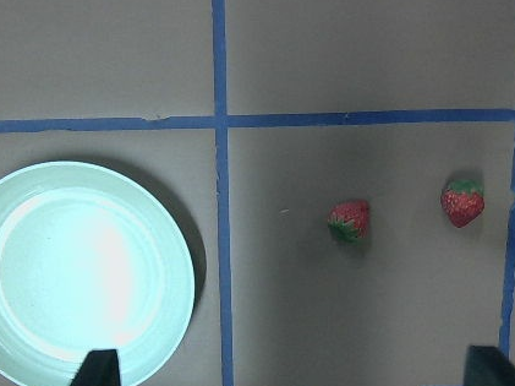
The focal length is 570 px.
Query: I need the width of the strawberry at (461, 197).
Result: 0.031 m
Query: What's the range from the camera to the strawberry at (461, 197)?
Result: 0.437 m
